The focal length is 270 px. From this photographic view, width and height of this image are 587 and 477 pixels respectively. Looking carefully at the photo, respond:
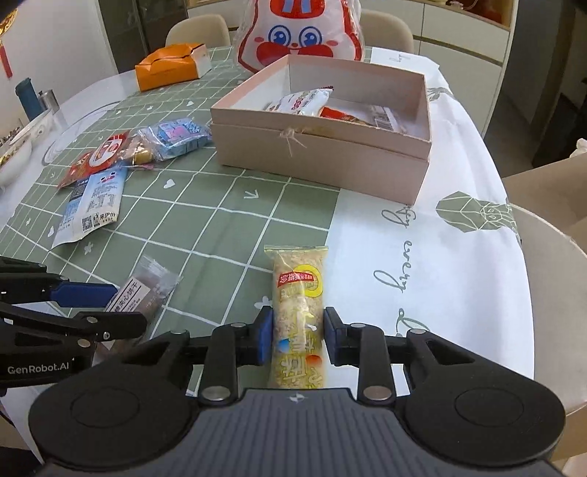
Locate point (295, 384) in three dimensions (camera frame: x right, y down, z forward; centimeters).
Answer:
(0.0, 6.1, 11.2)

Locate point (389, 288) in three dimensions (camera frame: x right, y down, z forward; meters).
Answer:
(0.065, 0.028, 0.182)

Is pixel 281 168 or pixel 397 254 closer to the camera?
pixel 397 254

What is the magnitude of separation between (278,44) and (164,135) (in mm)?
233

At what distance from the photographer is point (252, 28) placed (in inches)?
13.11

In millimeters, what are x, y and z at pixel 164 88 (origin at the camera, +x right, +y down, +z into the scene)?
(-289, -350, 472)

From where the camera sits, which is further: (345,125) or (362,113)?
(362,113)

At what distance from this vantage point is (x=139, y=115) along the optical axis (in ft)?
1.290

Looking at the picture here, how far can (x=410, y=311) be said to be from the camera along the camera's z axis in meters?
0.171

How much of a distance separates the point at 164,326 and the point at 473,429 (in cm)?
18.7

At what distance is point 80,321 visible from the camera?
0.110 m

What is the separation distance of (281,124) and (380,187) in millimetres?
100

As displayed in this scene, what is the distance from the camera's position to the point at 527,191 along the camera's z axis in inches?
13.47

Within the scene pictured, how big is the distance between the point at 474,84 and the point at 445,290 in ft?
4.345

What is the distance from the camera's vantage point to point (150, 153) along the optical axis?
10.82 inches

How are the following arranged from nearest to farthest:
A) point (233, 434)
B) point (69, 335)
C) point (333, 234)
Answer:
point (233, 434), point (69, 335), point (333, 234)

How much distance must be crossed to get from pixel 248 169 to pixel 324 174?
3.20 inches

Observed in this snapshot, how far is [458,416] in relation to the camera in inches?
1.69

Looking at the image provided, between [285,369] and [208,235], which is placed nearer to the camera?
[285,369]

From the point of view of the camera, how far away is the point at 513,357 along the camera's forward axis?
0.133m

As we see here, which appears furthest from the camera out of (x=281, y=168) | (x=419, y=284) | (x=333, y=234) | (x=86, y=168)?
(x=86, y=168)

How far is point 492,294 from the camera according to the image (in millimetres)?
164

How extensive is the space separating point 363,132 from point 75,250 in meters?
0.300
